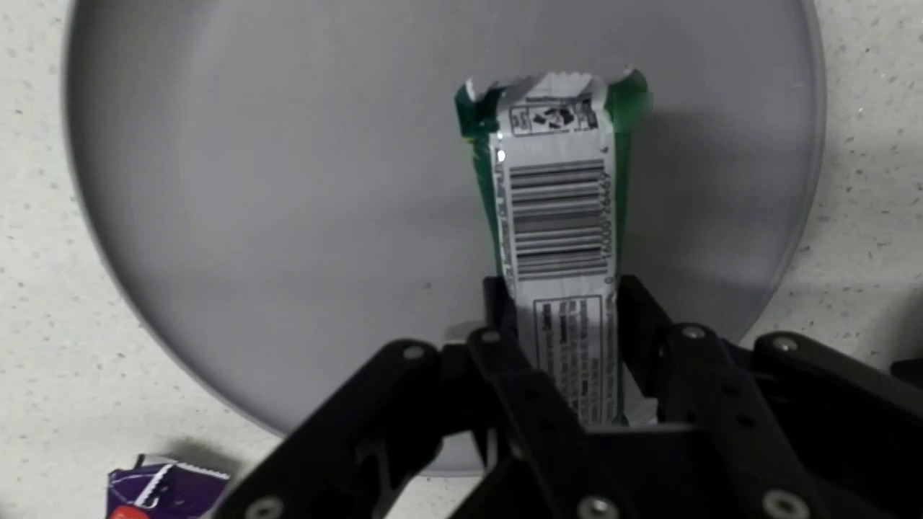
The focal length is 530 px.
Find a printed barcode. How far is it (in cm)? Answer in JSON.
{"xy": [562, 228], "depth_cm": 14.3}
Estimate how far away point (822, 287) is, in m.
0.219
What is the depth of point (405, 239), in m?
0.211
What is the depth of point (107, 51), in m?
0.179
